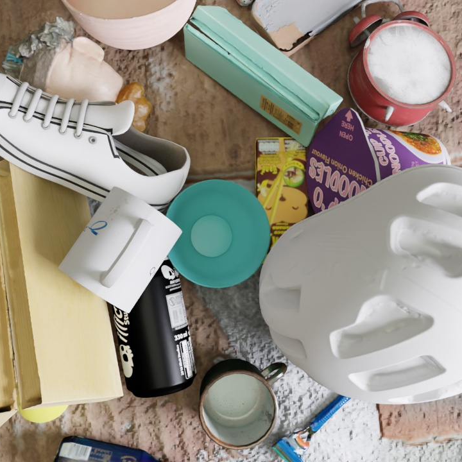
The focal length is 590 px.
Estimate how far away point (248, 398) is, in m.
0.624
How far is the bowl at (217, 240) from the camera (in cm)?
68.0
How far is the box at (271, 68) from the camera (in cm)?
66.8
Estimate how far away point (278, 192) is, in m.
0.684
